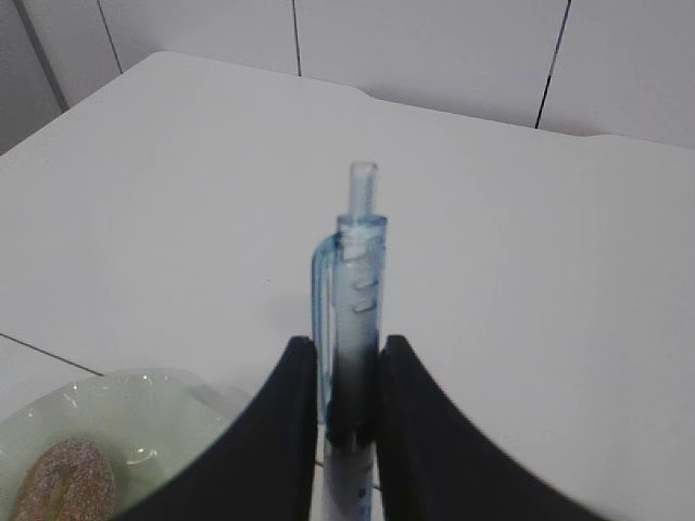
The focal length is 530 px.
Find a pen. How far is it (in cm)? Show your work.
Position in the image: (349, 259)
Edge pixels: (314, 339), (378, 343)
Apparent size = √((378 − 314)² + (343 − 339)²) = 64 px
Actual size ≈ 1.4 cm
Depth = focal length × actual size ÷ apparent size = 530 × 1.4 ÷ 64 = 11.6 cm
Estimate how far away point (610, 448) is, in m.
0.45
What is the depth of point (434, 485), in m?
0.07
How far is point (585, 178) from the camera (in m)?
0.72
